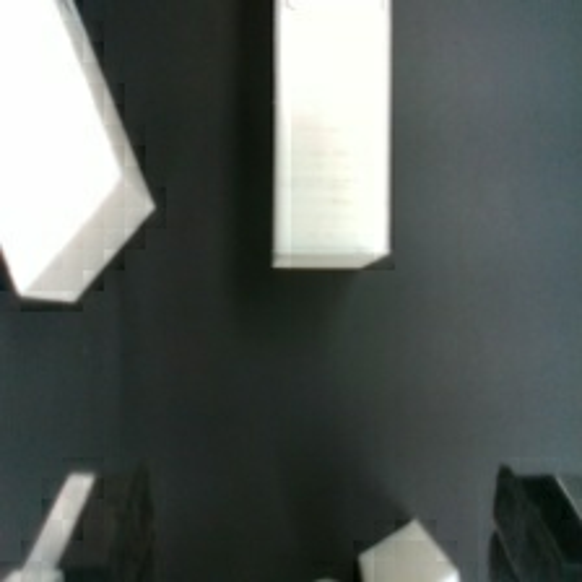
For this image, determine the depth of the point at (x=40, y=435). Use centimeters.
13.1 centimeters, roughly.
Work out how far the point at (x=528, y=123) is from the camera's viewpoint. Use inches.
5.8 inches or so.
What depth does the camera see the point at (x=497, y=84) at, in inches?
5.8 inches.
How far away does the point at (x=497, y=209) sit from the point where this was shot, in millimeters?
It's roughly 145 millimeters from the lens.
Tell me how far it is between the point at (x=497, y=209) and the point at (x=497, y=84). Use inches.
My estimate is 1.0 inches.
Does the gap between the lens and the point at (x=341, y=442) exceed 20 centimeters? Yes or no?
No
